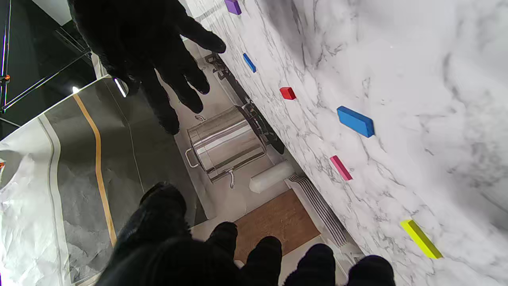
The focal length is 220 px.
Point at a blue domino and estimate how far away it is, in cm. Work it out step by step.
Pixel: (358, 122)
Endpoints: (337, 111), (374, 130)
Apparent size = √((374 - 337)² + (130 - 111)²) = 42 px
True size ≈ 4.4 cm
Distance from the camera = focal length · true size / apparent size = 220 · 4.4 / 42 = 23.0 cm
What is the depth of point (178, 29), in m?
0.24
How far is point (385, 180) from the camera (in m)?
0.24
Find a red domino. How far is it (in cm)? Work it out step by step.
Pixel: (335, 161)
Endpoints: (333, 156), (349, 180)
Apparent size = √((349 - 333)² + (180 - 156)²) = 29 px
True size ≈ 4.4 cm
Distance from the camera = focal length · true size / apparent size = 220 · 4.4 / 29 = 33.4 cm
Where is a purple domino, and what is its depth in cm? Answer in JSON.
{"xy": [233, 11], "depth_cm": 38.0}
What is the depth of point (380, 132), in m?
0.20
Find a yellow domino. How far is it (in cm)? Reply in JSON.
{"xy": [410, 225], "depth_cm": 23.6}
